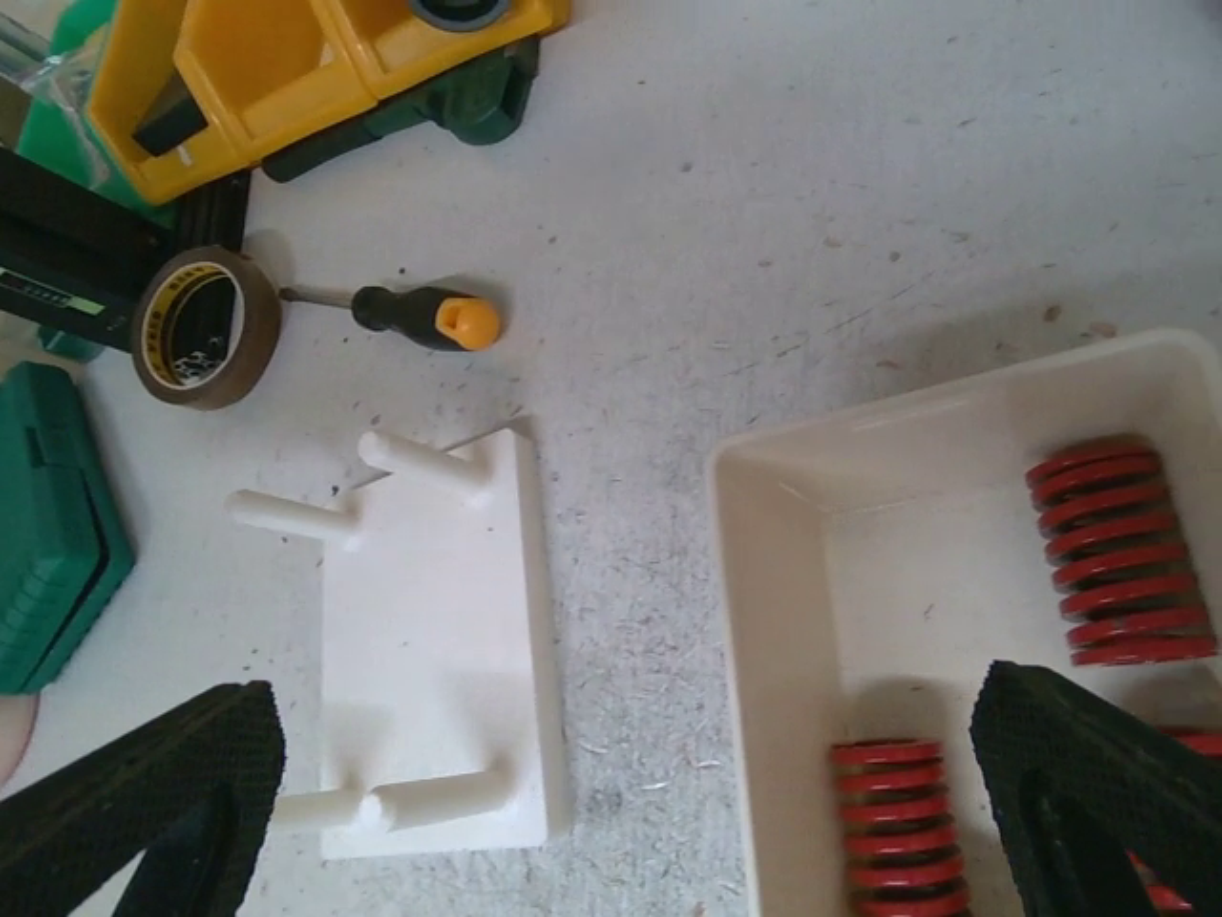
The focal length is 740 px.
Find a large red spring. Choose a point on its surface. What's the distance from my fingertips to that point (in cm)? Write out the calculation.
Where the fingertips would meet: at (612, 711), depth ≈ 9.6 cm
Large red spring: at (1110, 524), depth ≈ 17.5 cm
Ahead = object depth − fingertip depth = 17.5 − 9.6 = 7.9 cm
Right of the fingertips ≈ 11.9 cm
Down from the fingertips ≈ -1.7 cm
Total distance = √(ahead² + right² + down²) = √(7.9² + 11.9² + (-1.7)²) = 14.4 cm
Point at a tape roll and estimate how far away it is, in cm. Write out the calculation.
Position in the image: (201, 348)
Edges: (170, 402), (242, 257)
Apparent span = √((242 − 170)² + (402 − 257)²) = 162 px
Physical span ≈ 9.6 cm
Distance from the camera = focal length × physical span ÷ apparent span = 740 × 9.6 ÷ 162 = 43.9 cm
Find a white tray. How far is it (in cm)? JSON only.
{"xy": [884, 568], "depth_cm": 22.7}
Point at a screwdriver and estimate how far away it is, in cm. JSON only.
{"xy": [443, 319], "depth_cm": 32.5}
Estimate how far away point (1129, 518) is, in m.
0.17
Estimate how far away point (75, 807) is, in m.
0.06
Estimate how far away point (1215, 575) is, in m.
0.17
